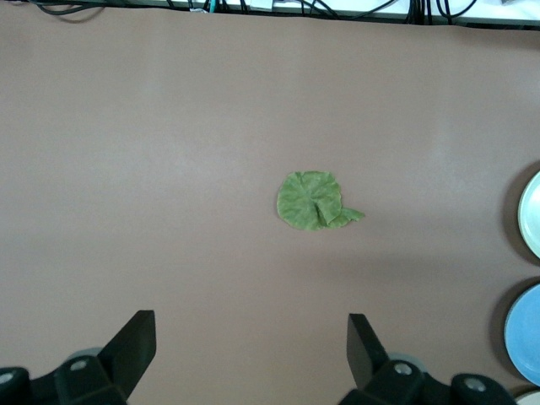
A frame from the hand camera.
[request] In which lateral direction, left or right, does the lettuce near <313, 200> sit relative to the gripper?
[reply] right
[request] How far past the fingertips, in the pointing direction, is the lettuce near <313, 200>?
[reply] 414 mm
